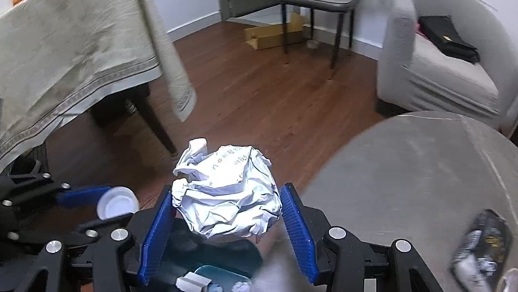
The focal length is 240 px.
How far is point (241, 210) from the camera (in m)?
0.105
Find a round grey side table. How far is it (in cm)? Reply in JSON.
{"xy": [420, 175], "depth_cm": 16.2}
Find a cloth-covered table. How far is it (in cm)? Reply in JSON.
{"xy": [48, 52], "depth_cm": 34.2}
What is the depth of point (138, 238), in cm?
7.9
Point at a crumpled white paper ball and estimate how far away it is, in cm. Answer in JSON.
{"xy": [228, 197], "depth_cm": 10.4}
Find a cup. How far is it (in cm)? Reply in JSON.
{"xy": [117, 201], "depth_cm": 21.0}
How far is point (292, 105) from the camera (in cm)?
107.7
